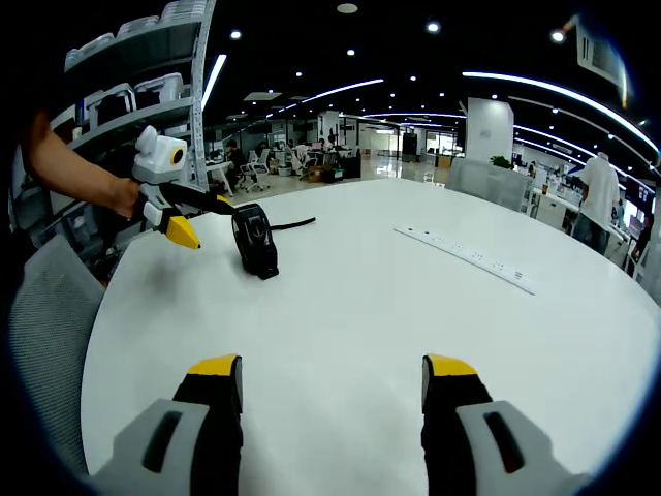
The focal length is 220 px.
Distance of the spot at pixel (418, 415) from the lens? -> Approximately 12.1 cm.
Can you tell how far the spot at pixel (466, 237) is from the camera? -> Approximately 39.2 cm.
Which object, the spot at pixel (380, 143) or the spot at pixel (384, 192), has more distance to the camera? -> The spot at pixel (380, 143).
